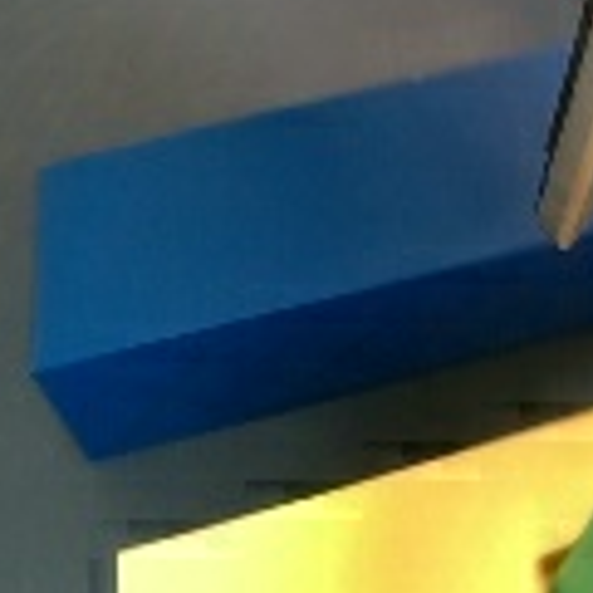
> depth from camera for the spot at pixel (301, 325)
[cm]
15.4
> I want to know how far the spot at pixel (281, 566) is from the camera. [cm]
11.4
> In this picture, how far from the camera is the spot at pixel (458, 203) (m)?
0.154
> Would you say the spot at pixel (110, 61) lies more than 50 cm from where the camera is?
No.
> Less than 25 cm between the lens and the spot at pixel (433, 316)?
Yes.
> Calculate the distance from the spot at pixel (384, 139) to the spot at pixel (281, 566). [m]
0.074
